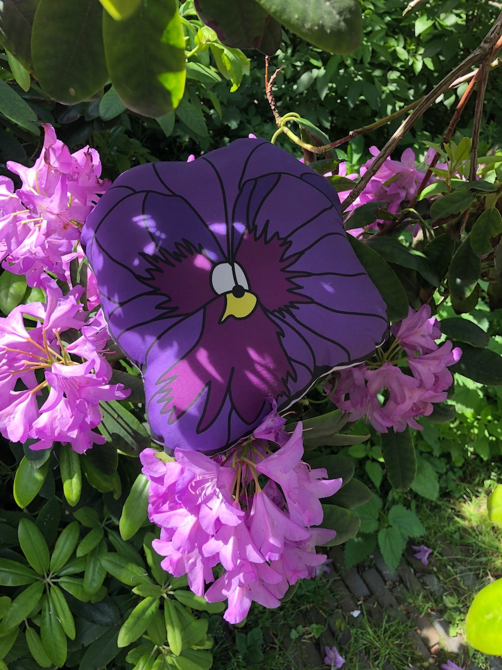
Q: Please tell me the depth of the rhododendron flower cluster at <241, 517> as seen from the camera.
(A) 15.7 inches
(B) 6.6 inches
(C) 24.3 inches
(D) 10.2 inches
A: (C) 24.3 inches
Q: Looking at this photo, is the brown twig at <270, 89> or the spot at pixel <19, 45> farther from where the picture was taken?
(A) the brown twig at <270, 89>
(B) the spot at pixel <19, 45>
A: (A) the brown twig at <270, 89>
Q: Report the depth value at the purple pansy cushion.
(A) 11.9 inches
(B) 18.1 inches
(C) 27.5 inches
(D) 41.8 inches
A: (C) 27.5 inches
